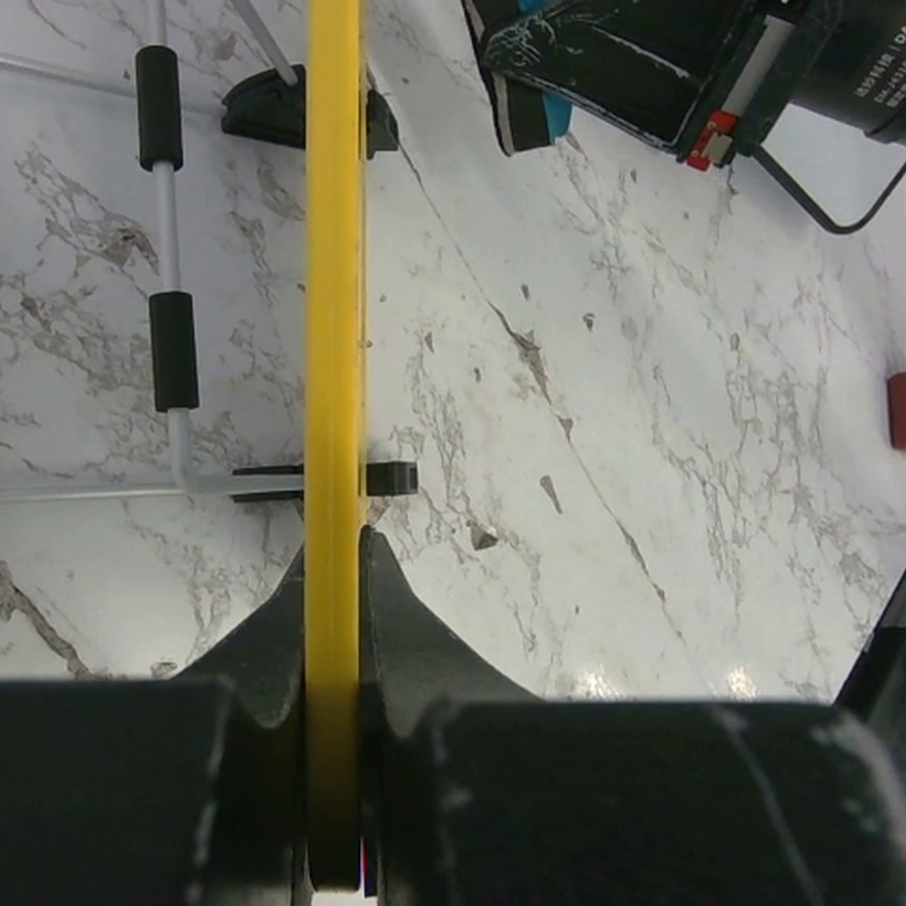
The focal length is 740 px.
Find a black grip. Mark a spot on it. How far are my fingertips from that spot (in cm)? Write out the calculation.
Where the fingertips would meet: at (346, 548), depth ≈ 14.9 cm
Black grip: at (157, 67), depth ≈ 26.2 cm
Forward = object depth − fingertip depth = 26.2 − 14.9 = 11.3 cm
Right of the fingertips ≈ -6.9 cm
Down from the fingertips ≈ -15.7 cm
Distance = √(forward² + right² + down²) = √(11.3² + (-6.9)² + (-15.7)²) = 20.5 cm
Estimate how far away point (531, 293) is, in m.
0.373
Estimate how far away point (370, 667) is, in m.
0.083
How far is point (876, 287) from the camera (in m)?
0.555
